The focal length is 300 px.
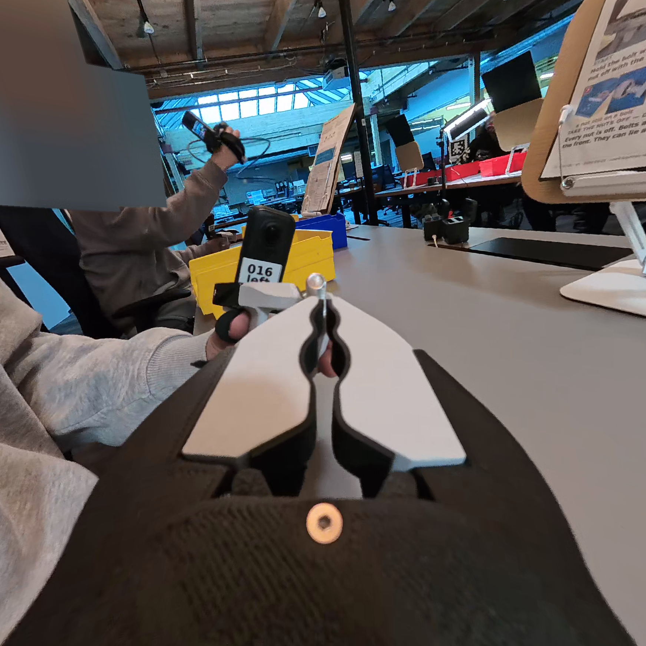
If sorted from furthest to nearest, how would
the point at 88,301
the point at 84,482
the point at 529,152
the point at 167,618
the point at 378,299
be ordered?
the point at 88,301, the point at 378,299, the point at 529,152, the point at 84,482, the point at 167,618

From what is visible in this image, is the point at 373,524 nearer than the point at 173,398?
Yes

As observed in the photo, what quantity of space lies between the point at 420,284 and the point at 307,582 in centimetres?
52.9

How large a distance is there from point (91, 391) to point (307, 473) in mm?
233

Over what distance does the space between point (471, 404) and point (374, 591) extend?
5.0 centimetres

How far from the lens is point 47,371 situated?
0.31 metres

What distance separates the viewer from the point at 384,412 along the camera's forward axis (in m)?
0.07

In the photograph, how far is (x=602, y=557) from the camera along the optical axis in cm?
14.9

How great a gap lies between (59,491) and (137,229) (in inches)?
33.10

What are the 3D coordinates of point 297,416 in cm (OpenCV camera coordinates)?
(-0.6, 2.3, 7.4)

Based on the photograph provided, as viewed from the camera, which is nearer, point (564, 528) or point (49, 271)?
point (564, 528)

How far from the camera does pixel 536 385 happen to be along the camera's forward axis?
0.844ft

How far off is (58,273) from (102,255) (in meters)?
0.14

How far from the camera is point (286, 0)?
395.7 centimetres

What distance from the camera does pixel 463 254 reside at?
0.62 metres

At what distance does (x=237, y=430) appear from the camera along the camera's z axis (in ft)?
0.23

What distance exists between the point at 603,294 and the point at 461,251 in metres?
0.32

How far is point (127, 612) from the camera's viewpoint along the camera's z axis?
4.2 centimetres

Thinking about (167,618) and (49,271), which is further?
(49,271)

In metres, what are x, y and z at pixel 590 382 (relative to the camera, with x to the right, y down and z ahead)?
(0.224, 0.049, 0.248)

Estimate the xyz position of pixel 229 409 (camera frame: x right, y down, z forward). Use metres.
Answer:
(-0.023, 0.022, 0.076)

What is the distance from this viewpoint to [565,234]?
1.955 ft

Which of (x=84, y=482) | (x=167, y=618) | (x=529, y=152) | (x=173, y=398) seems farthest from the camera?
(x=529, y=152)
